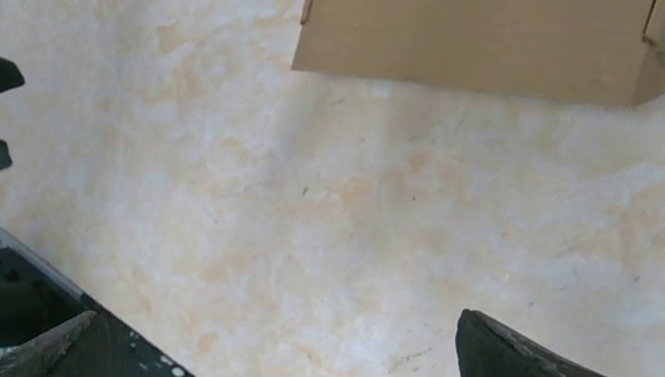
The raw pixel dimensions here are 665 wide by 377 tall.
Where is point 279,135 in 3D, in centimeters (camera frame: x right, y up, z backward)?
(-3.8, 3.7, -41.8)

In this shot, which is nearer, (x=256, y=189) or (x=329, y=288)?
(x=329, y=288)

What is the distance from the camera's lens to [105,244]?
0.516 metres

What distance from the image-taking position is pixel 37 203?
1.928 feet

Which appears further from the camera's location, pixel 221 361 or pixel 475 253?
pixel 221 361

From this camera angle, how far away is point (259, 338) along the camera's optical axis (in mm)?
406

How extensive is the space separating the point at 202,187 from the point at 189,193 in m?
0.015

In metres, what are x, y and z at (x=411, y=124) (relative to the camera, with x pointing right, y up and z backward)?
(0.047, 0.038, -0.362)

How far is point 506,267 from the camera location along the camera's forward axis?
1.046 feet

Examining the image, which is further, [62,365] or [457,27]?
[457,27]

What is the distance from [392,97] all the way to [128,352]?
1.012 feet

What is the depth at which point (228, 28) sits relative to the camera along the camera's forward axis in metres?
0.457

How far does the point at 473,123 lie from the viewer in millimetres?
340

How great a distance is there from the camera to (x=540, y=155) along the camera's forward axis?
318 mm

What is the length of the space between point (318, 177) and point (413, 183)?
2.79 inches

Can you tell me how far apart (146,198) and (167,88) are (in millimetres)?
95

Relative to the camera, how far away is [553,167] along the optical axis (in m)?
0.313

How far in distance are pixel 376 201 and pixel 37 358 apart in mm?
281

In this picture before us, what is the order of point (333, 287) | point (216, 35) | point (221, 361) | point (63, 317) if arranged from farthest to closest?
point (63, 317)
point (216, 35)
point (221, 361)
point (333, 287)

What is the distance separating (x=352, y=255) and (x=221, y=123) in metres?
0.156

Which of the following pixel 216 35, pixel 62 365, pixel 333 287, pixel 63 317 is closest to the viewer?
pixel 62 365

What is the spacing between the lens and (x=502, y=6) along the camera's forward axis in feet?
0.999

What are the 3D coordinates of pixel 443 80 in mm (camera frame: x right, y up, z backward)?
(58, 56, -316)
